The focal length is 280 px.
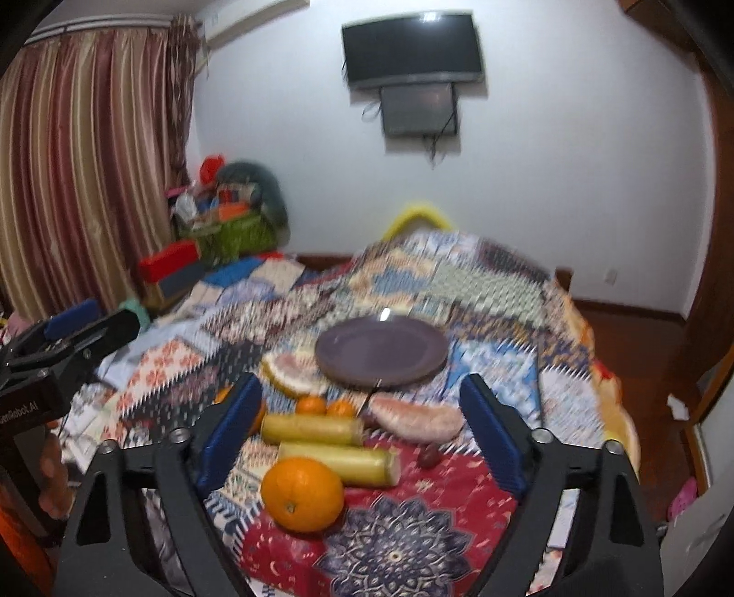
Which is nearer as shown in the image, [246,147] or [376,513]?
[376,513]

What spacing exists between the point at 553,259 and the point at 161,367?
1.780 meters

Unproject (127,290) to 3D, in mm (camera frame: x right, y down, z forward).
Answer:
(-1489, -94, 1379)

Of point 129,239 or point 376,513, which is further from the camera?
point 129,239

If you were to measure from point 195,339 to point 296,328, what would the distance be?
214 millimetres

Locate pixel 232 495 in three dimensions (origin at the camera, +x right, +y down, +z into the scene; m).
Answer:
(-0.119, 0.180, 0.204)

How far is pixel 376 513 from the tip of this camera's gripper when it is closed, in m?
0.150

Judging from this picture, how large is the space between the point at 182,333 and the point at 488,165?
1.495m

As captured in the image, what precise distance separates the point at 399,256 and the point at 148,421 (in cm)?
62.6

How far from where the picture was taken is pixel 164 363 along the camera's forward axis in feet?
1.356

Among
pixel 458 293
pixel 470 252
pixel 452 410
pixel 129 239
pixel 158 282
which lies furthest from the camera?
pixel 129 239

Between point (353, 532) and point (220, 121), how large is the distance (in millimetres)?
2322

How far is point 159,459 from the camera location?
0.056m

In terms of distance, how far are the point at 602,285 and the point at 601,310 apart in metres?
0.165

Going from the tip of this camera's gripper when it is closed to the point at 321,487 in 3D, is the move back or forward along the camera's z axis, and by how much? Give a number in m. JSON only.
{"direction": "forward", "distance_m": 0.046}

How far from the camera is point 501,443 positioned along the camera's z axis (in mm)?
74

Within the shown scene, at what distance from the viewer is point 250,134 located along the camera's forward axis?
158.7cm

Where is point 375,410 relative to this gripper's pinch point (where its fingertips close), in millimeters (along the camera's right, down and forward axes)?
(16, 73, 152)

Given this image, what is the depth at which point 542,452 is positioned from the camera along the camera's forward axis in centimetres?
6.1

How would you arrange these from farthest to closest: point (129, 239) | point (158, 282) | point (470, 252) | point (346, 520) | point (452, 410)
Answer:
point (129, 239)
point (158, 282)
point (470, 252)
point (452, 410)
point (346, 520)

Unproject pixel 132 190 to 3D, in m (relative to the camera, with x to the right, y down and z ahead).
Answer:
(-1.446, -0.726, 1.274)

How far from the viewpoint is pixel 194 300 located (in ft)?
3.246

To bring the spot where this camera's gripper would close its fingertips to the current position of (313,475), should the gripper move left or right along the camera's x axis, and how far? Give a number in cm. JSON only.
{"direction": "left", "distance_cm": 3.5}

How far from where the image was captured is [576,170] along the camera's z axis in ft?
3.404

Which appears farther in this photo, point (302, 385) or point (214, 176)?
point (214, 176)

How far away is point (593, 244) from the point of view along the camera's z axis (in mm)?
1185

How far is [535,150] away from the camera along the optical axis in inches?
43.02
